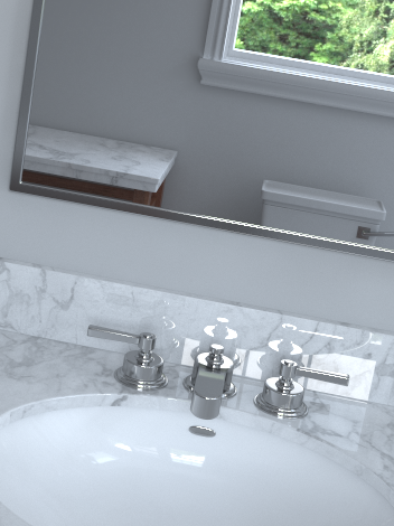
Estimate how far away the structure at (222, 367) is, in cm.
142.5
